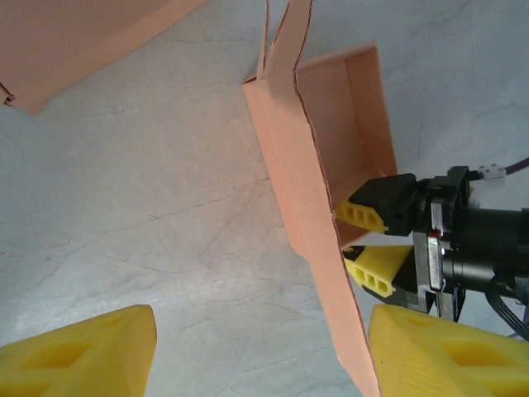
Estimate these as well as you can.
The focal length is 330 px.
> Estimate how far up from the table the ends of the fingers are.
17.3 centimetres
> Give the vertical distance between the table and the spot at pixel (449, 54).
0.0 centimetres
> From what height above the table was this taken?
24.8 centimetres
